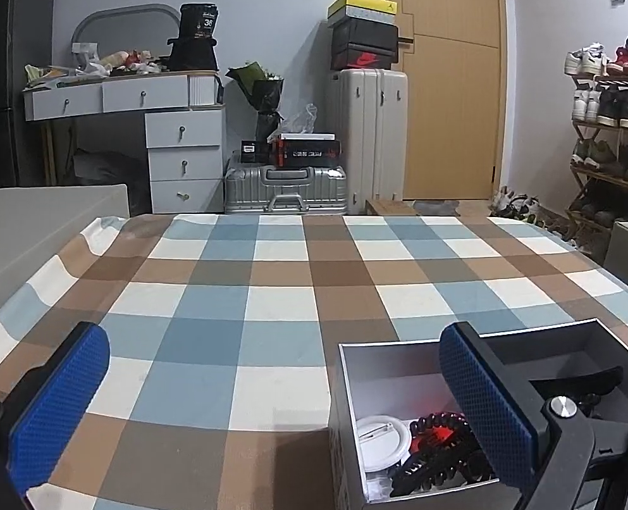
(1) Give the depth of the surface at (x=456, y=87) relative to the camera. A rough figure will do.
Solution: approx. 2.1 m
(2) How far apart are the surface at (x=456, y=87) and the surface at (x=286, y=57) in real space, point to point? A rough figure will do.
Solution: approx. 1.0 m
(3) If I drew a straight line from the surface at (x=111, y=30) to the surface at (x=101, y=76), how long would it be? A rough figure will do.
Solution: approx. 0.5 m
